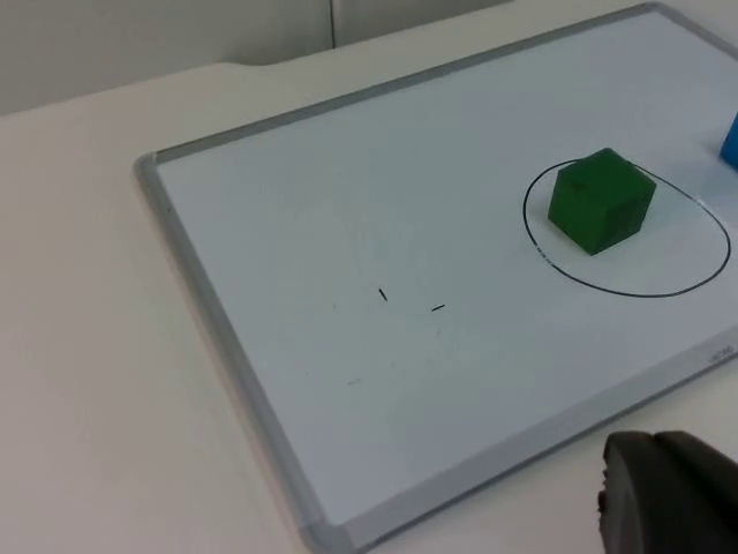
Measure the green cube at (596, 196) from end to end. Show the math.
True span: about 7.7 cm
Endpoints: (563, 168), (638, 231)
Apparent span = sqrt((638 - 563)^2 + (231 - 168)^2) = 98 px
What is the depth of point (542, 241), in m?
0.539
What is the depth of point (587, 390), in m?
0.450
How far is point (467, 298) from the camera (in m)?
0.503
